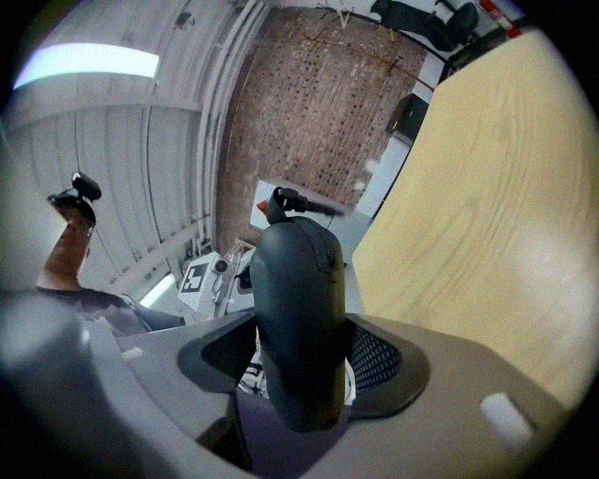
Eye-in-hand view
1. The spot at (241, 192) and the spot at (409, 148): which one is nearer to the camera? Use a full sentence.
In the comparison between the spot at (241, 192) and the spot at (409, 148), the closer to the camera is the spot at (409, 148).
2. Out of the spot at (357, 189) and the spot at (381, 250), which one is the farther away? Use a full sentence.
Between the spot at (357, 189) and the spot at (381, 250), the more distant from the lens is the spot at (357, 189).
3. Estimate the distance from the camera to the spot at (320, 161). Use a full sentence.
The z-distance from the camera to the spot at (320, 161) is 1.66 meters.
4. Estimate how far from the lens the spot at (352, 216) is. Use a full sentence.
From the viewpoint of this photo, the spot at (352, 216) is 1.44 meters away.
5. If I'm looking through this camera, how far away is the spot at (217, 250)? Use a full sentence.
Relative to the camera, the spot at (217, 250) sits at a depth of 2.84 meters.
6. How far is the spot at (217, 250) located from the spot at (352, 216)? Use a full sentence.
The real-world distance between the spot at (217, 250) and the spot at (352, 216) is approximately 2.77 meters.
